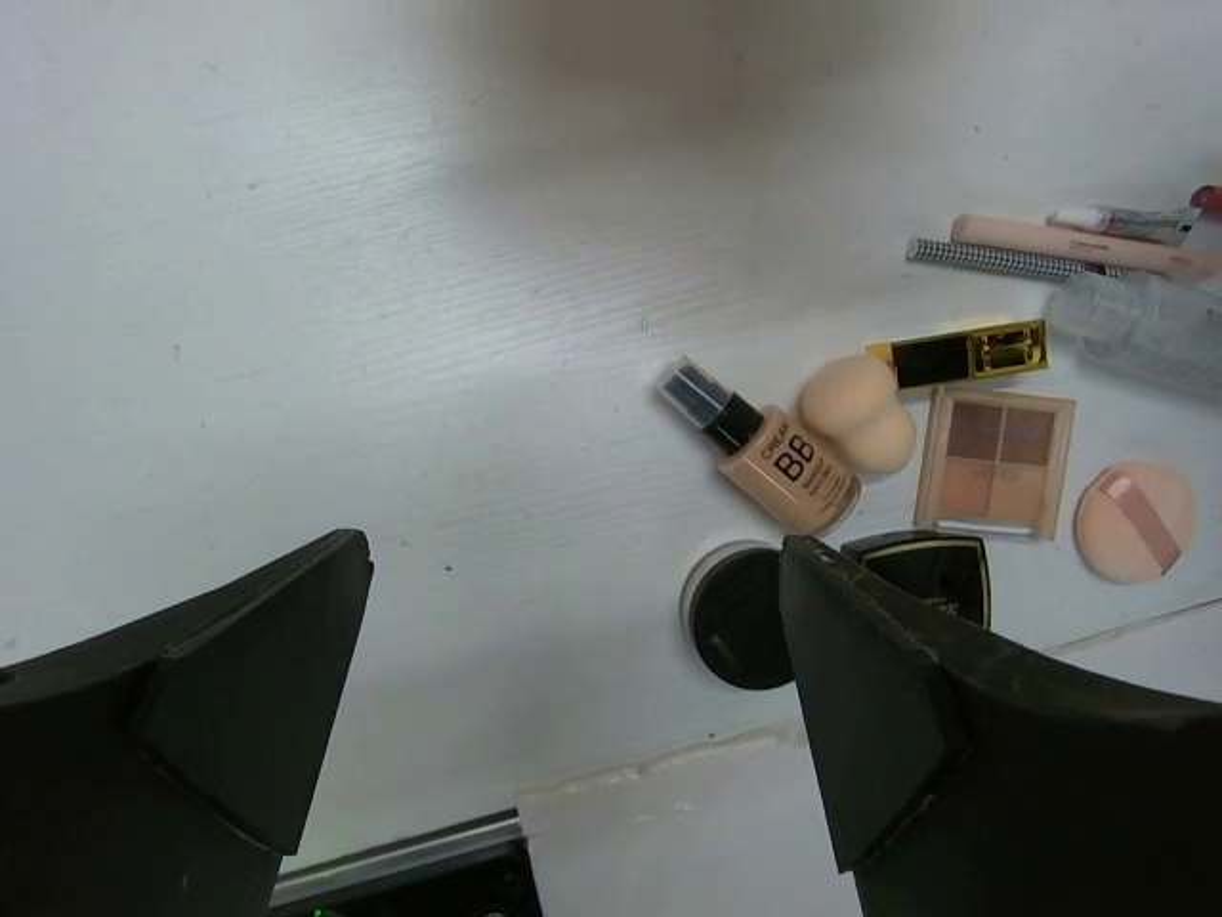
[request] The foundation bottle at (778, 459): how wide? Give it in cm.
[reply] Approximately 3.6 centimeters.
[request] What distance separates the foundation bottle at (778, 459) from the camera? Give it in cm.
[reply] Approximately 30.8 centimeters.
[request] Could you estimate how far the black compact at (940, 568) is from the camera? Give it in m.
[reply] Approximately 0.340 meters.
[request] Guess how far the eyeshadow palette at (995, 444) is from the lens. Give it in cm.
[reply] Approximately 34.9 centimeters.
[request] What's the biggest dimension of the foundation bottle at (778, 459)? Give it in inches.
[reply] Approximately 3.7 inches.
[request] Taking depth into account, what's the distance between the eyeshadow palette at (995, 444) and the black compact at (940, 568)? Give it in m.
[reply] Approximately 0.065 meters.
